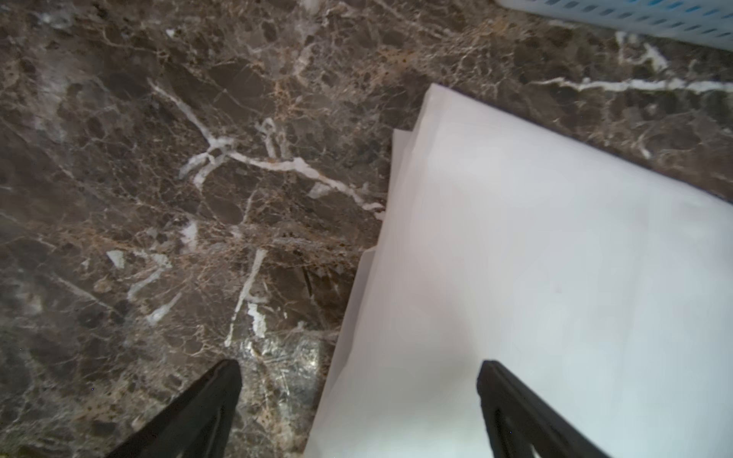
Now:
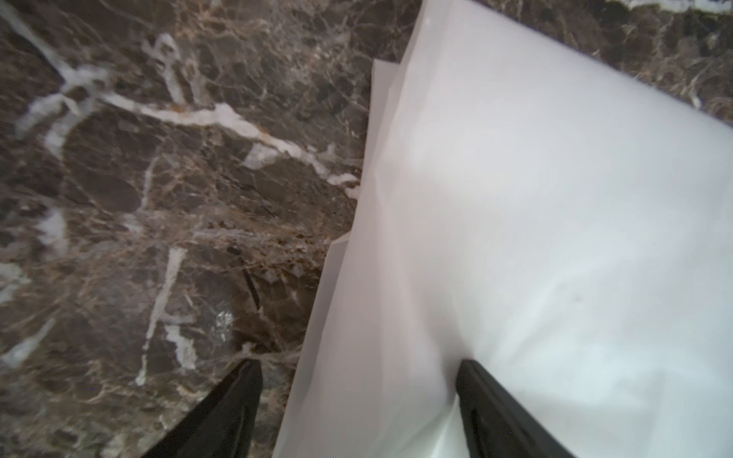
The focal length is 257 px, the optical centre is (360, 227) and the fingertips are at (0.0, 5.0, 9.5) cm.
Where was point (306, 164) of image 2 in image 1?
[348, 196]
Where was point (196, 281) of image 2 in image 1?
[271, 272]
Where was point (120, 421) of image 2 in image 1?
[210, 373]
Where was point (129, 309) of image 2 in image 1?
[227, 290]
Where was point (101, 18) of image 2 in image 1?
[234, 110]
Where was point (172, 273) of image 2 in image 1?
[256, 266]
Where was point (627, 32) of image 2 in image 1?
[579, 106]
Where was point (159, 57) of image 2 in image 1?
[263, 131]
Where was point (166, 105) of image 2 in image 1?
[264, 158]
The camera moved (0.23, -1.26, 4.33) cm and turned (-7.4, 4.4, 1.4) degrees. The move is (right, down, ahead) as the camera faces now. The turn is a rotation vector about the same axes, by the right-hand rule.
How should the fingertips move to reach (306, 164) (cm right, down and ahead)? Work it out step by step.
In image 1: (348, 196)
Lens distortion: small
With the camera's turn undone = (348, 196) rotated by (7.4, -4.4, -1.4) degrees = (326, 162)
Disparity in x = 326 − 306 = 20 px
Pixels from centre = 326 − 360 = -34 px
Depth = (focal length × move right − pixels from centre × move ahead) / disparity = (257 × 0.23 − (-34) × 4.33) / 20 = (59.11 − (-147.22)) / 20 = 206.33 / 20 = 10.3 cm
Right of the camera = (x − centre x) × depth / focal length = (306 − 360) × 10.3 / 257 = -2.2 cm
Down from the camera = (y − centre y) × depth / focal length = (164 − 227) × 10.3 / 257 = -2.5 cm
Offset = (right, down, depth) − fingertips = (-2.2, -2.5, 10.3) − (0.0, 5.0, 9.5) = (-2.2, -7.5, 0.8) cm
If I closed now, would that point be between the fingertips? no
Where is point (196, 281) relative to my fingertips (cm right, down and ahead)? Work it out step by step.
In image 1: (271, 272)
Lens distortion: small
With the camera's turn undone = (271, 272) rotated by (7.4, -4.4, -1.4) degrees = (251, 242)
Disparity in x = 251 − 196 = 55 px
Pixels from centre = 251 − 360 = -109 px
Depth = (focal length × move right − pixels from centre × move ahead) / disparity = (257 × 0.23 − (-109) × 4.33) / 55 = (59.11 − (-471.97)) / 55 = 531.08 / 55 = 9.7 cm
Right of the camera = (x − centre x) × depth / focal length = (196 − 360) × 9.7 / 257 = -6.2 cm
Down from the camera = (y − centre y) × depth / focal length = (281 − 227) × 9.7 / 257 = 2.0 cm
Offset = (right, down, depth) − fingertips = (-6.2, 2.0, 9.7) − (0.0, 5.0, 9.5) = (-6.2, -3.0, 0.2) cm
If I closed now, would that point be between the fingertips? no
